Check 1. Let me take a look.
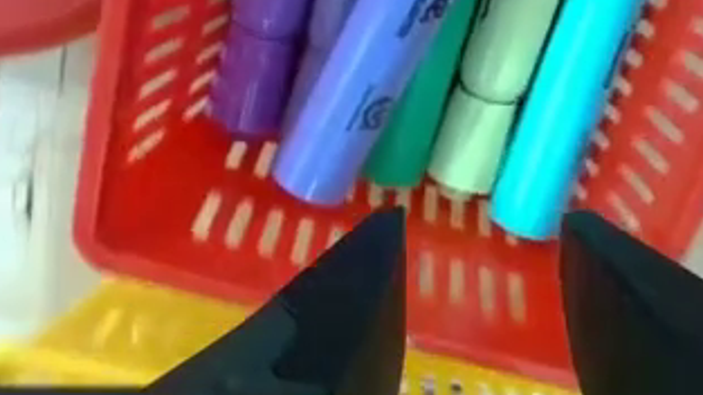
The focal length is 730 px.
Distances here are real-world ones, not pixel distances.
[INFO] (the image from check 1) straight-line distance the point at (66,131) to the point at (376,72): 0.097m.
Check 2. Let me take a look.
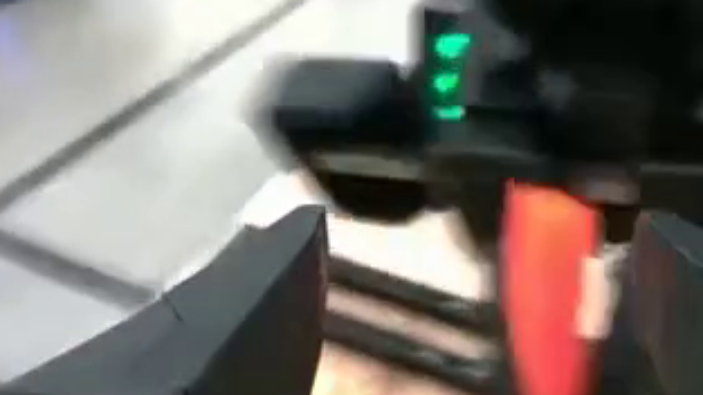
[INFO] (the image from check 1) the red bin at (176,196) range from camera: 0.159m.
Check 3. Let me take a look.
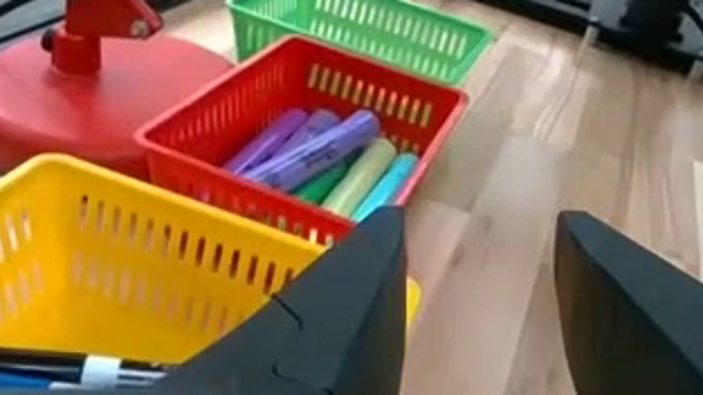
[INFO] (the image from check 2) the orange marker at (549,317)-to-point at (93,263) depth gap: 1.767m.
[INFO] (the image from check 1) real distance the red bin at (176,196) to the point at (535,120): 0.080m.
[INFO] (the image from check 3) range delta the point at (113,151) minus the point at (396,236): 0.262m.
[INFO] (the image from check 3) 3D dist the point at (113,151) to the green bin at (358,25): 0.234m.
